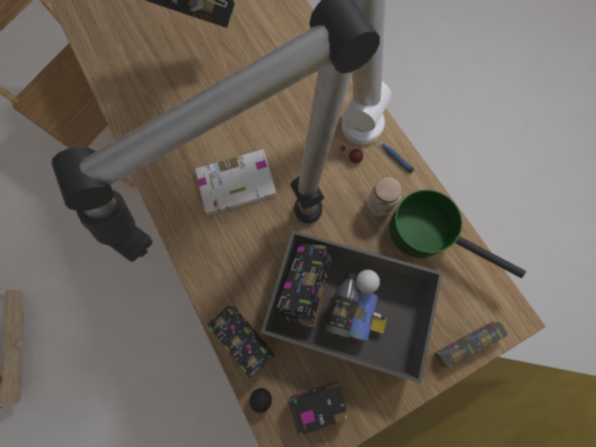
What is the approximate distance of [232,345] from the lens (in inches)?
34.44

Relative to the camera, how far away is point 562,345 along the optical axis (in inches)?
63.68

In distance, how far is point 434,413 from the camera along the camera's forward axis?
118.7 centimetres

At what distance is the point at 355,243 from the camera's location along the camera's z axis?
102.0 cm

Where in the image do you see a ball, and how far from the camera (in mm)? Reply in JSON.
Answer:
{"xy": [368, 281], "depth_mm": 860}

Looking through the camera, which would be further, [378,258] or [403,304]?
[403,304]

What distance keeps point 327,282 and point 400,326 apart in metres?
0.224

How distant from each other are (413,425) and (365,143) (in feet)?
3.037

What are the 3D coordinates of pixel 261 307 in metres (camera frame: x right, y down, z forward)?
(-0.100, 0.230, 0.986)

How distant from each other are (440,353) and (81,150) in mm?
875

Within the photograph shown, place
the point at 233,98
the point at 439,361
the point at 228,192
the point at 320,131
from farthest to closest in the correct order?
the point at 228,192
the point at 439,361
the point at 320,131
the point at 233,98

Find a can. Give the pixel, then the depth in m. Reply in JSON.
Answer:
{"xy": [363, 316], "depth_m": 0.902}

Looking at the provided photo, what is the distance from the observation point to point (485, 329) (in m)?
0.904

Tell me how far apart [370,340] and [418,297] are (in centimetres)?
17.4

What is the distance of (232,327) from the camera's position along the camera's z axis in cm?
88.6

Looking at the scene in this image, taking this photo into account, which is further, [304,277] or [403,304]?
[403,304]

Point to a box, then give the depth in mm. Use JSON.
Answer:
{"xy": [470, 344], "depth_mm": 893}

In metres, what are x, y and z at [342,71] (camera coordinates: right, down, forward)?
(0.055, -0.189, 0.449)

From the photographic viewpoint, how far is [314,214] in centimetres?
101.2

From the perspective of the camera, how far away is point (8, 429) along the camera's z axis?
1.636m
